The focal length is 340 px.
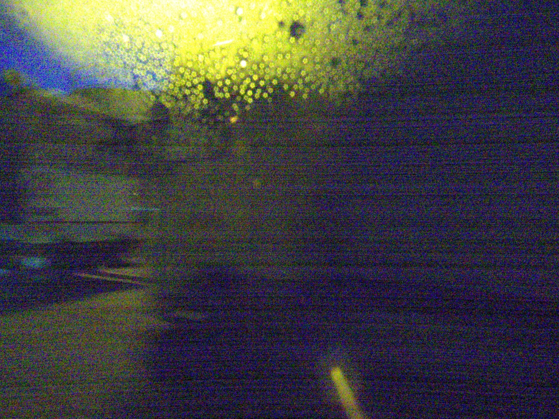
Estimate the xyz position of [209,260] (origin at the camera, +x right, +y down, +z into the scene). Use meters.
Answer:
(-0.82, 0.56, 3.93)

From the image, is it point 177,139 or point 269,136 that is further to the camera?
point 177,139

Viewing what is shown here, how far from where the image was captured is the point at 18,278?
842 cm

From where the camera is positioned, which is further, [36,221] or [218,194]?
[36,221]

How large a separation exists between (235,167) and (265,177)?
0.40 meters

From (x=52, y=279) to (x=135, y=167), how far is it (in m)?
6.18

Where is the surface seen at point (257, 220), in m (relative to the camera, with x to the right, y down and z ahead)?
(-0.24, 0.11, 3.63)

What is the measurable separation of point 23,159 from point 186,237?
4293 mm

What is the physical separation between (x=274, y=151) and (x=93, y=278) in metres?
7.50

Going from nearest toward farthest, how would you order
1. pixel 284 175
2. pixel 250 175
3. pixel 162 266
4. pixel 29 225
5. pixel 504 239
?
pixel 504 239
pixel 284 175
pixel 250 175
pixel 162 266
pixel 29 225

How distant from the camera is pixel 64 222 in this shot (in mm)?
6584

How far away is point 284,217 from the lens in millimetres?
3462

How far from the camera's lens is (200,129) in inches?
164

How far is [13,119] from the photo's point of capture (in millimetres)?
5985

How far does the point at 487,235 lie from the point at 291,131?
74.0 inches

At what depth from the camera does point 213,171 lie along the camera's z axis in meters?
3.93

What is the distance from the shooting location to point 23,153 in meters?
6.28

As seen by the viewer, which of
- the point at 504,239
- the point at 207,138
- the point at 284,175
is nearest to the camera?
the point at 504,239

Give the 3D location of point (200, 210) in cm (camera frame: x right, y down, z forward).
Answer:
(-95, 1, 404)

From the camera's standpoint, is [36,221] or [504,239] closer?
[504,239]

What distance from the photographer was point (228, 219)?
3.82 metres

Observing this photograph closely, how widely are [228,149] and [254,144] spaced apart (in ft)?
1.19

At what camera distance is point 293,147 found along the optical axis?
132 inches
